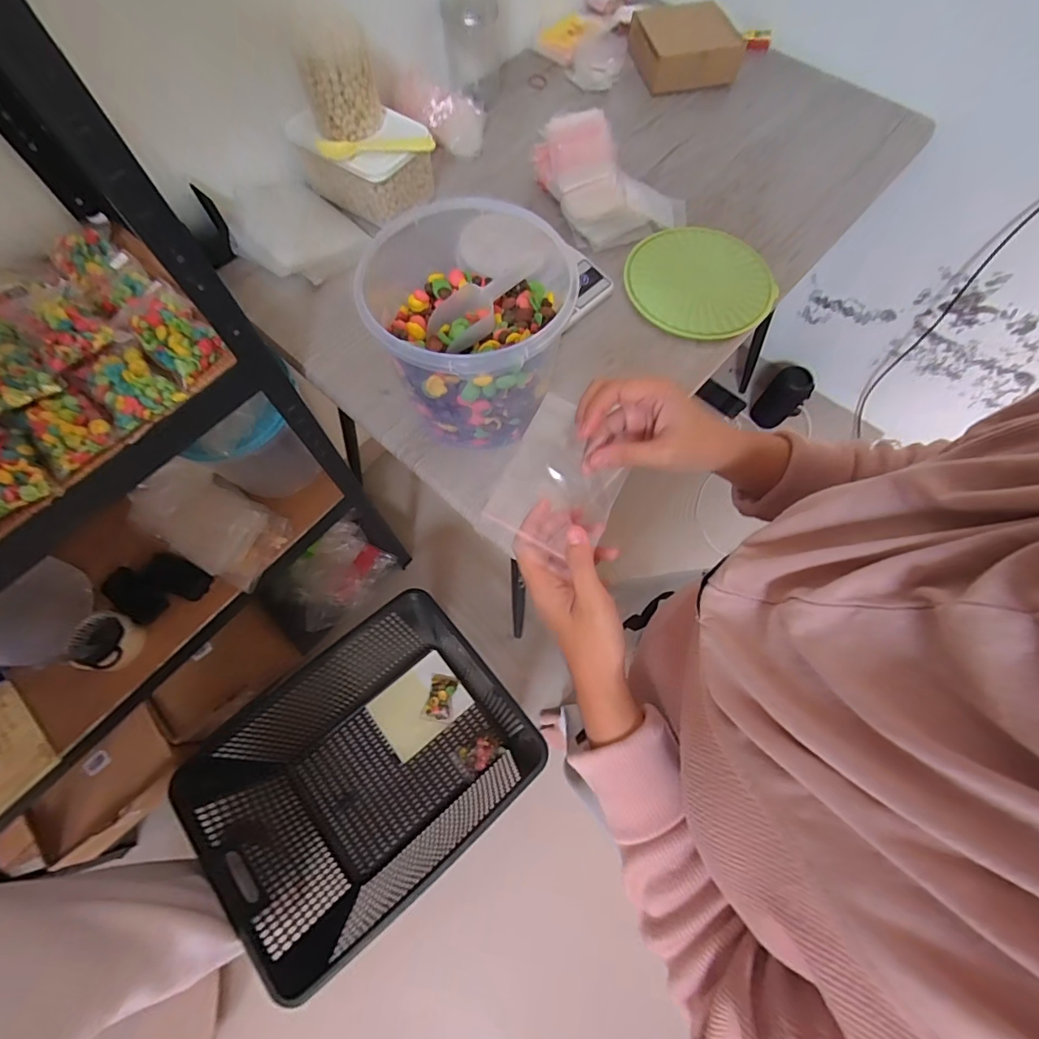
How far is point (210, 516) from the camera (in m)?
0.758
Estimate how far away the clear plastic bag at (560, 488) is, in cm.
34.6
